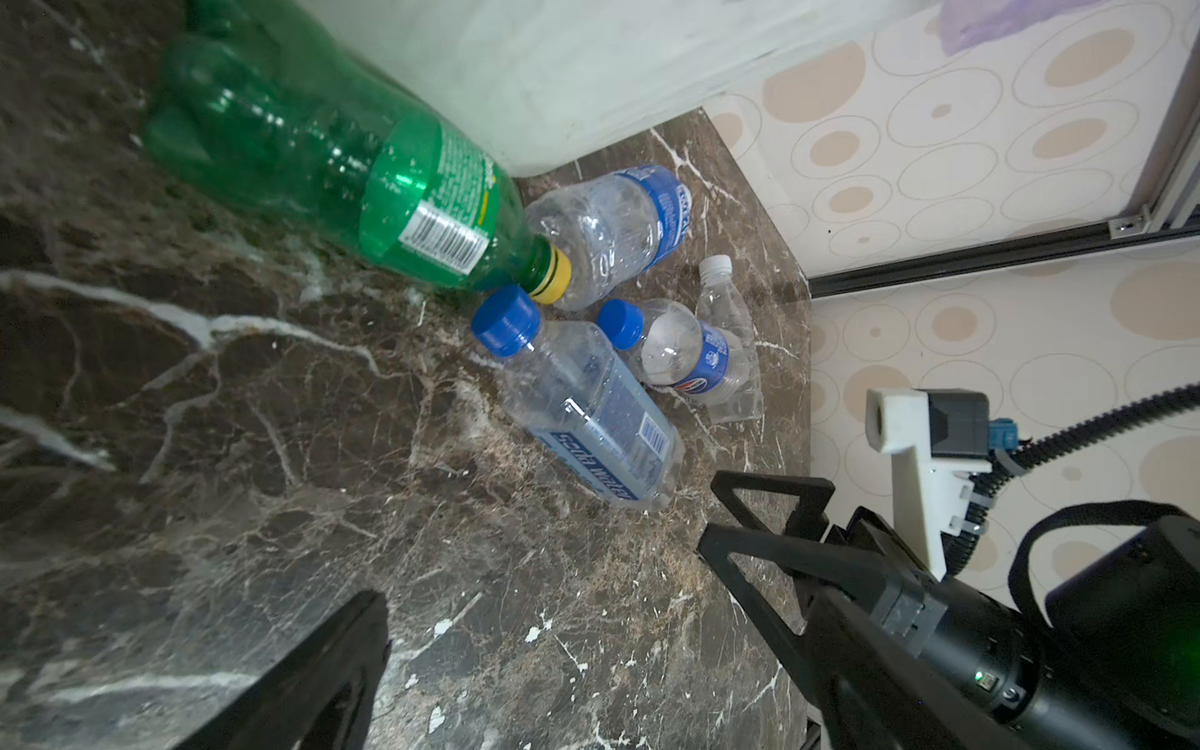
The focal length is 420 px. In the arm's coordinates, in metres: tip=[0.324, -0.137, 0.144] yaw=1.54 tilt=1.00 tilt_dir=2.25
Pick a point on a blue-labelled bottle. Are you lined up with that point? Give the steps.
Blue-labelled bottle: at (572, 394)
Going straight down, the gripper lands at: (350, 527)
Offset right in the image ~ 0.081 m
Offset up in the image ~ 0.055 m
Image right, in the arm's axes = (cos(yaw), sin(yaw)) = (cos(1.54), sin(1.54)) = (0.031, 1.000)
Image up, in the arm's axes = (-sin(yaw), cos(yaw)) = (-1.000, 0.031)
Move = offset right * image right + offset up * image up = 0.081 * (0.031, 1.000) + 0.055 * (-1.000, 0.031) = (-0.052, 0.083) m
Target = tip + move = (0.324, -0.137) + (-0.052, 0.083) = (0.272, -0.054) m
Length of the move = sqrt((-0.052)**2 + 0.083**2) = 0.098 m
Lined up (within 0.02 m)? 0.098 >= 0.02, so no
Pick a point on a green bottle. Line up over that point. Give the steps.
Green bottle: at (277, 123)
Going straight down, the gripper lands at: (350, 527)
Offset right in the image ~ -0.047 m
Offset up in the image ~ 0.123 m
Image right, in the arm's axes = (cos(yaw), sin(yaw)) = (cos(1.54), sin(1.54)) = (0.031, 1.000)
Image up, in the arm's axes = (-sin(yaw), cos(yaw)) = (-1.000, 0.031)
Move = offset right * image right + offset up * image up = -0.047 * (0.031, 1.000) + 0.123 * (-1.000, 0.031) = (-0.124, -0.043) m
Target = tip + move = (0.324, -0.137) + (-0.124, -0.043) = (0.200, -0.180) m
Length of the move = sqrt((-0.124)**2 + (-0.043)**2) = 0.131 m
Already lined up (within 0.02 m)? 0.131 >= 0.02, so no
